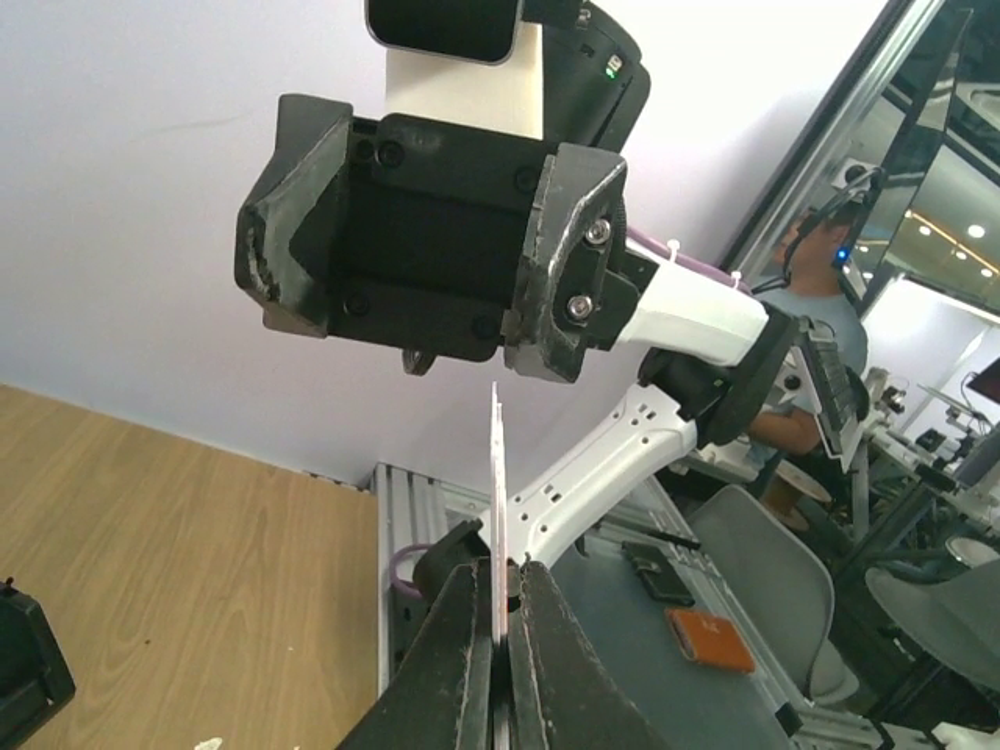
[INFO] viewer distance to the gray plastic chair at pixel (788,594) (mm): 943
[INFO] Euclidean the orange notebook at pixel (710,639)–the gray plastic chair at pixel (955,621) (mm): 1041
